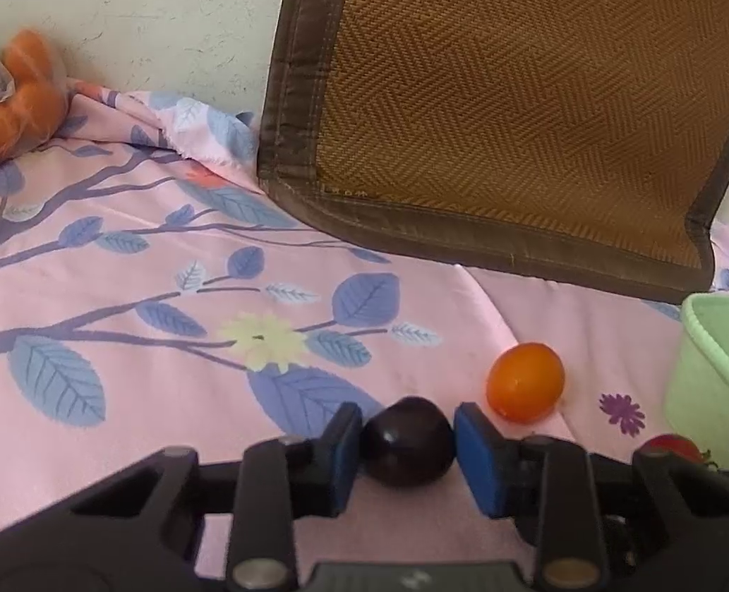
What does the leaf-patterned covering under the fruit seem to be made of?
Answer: It seems to be made of fabric.
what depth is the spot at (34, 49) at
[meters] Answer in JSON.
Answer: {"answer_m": 0.244}
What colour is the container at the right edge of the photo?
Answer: The container is light green.
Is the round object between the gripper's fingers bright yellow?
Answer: No, the round object between the fingers is very dark, almost black.
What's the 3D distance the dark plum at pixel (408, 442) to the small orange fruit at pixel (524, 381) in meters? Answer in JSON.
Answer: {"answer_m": 0.060}
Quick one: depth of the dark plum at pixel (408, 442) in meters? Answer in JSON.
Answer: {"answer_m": 0.145}
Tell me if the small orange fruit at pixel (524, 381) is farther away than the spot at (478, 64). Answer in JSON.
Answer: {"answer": false}
